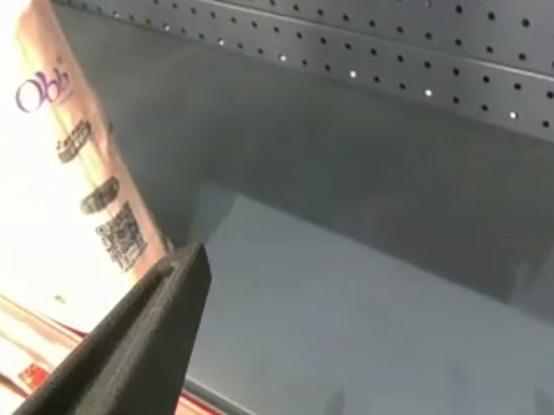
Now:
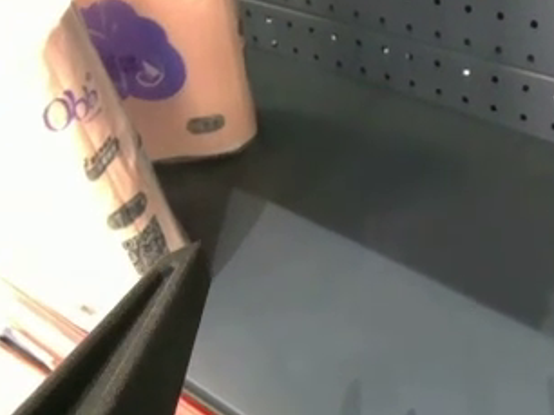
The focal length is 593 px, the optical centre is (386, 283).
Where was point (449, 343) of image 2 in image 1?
[422, 320]
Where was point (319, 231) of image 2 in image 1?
[290, 220]
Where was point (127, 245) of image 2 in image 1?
[101, 230]
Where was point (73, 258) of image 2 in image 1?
[46, 244]
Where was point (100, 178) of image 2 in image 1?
[73, 161]
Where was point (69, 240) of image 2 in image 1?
[42, 225]
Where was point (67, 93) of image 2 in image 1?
[39, 74]
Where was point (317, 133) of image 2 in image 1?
[285, 128]
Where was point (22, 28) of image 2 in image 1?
out of view
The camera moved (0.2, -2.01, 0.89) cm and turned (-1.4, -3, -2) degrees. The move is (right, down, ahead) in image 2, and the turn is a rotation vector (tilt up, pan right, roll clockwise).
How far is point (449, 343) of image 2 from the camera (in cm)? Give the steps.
Match in image 1: (422, 320)
Lens distortion: small
Without the rotation = (422, 320) rotated by (1.4, 3, 2) degrees = (452, 307)
Parallax in y = 307 - 343 = -36 px
Pixels from centre = 307 - 283 = 24 px
Depth = (focal length * move down - pixels from centre * move ahead) / parallax = (593 * (-2.01) - 24 * 0.89) / (-36) = (-1191.93 - 21.36) / (-36) = -1213.29 / (-36) = 33.7 cm
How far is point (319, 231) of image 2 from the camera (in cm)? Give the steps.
Match in image 1: (290, 220)
Lens distortion: small
Without the rotation = (290, 220) rotated by (1.4, 3, 2) degrees = (324, 203)
Parallax in y = 203 - 231 = -28 px
Pixels from centre = 203 - 283 = -80 px
Depth = (focal length * move down - pixels from centre * move ahead) / parallax = (593 * (-2.01) - (-80) * 0.89) / (-28) = (-1191.93 - (-71.2)) / (-28) = -1120.73 / (-28) = 40.0 cm
